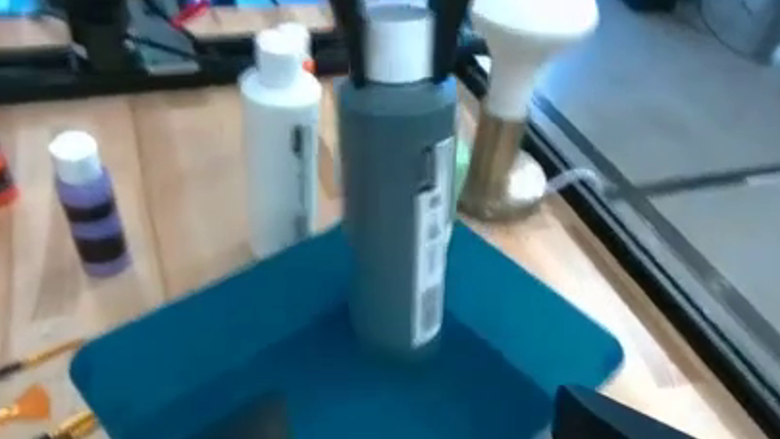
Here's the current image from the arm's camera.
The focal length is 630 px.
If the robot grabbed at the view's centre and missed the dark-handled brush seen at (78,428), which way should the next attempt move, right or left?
left
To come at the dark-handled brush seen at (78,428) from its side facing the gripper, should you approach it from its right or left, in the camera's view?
right
